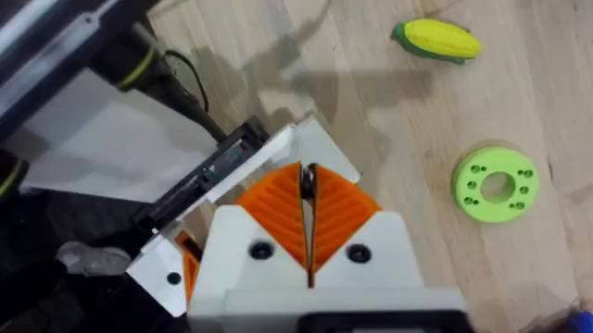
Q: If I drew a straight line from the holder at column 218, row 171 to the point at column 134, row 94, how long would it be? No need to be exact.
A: Around 7 cm, point to point.
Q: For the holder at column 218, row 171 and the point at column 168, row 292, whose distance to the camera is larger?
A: The point at column 168, row 292.
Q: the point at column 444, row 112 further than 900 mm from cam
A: No.
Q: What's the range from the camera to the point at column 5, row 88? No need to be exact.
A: I'd say 10 cm.
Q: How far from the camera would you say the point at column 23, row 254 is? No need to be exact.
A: The camera is 150 cm from the point at column 23, row 254.
